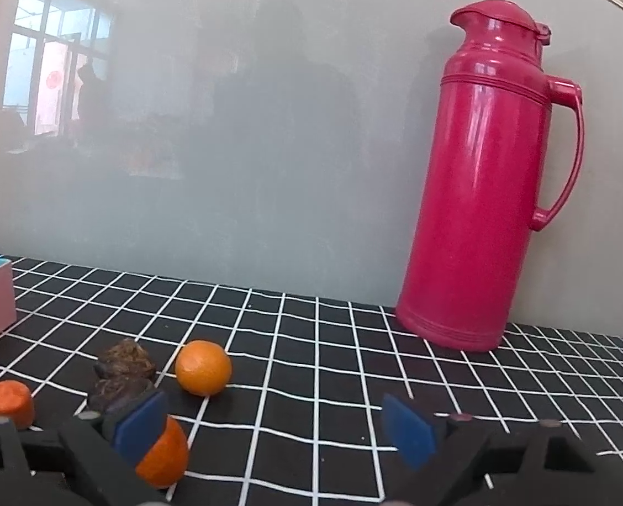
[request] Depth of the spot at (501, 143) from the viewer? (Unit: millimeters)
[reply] 377 millimeters
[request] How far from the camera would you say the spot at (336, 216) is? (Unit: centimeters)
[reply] 50.6 centimeters
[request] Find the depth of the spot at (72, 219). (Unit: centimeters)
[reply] 49.6 centimeters
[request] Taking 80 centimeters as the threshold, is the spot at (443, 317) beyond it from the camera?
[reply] No
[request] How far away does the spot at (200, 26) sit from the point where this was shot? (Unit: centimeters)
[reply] 44.6 centimeters
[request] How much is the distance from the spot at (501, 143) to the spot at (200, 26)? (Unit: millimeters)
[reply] 374 millimeters
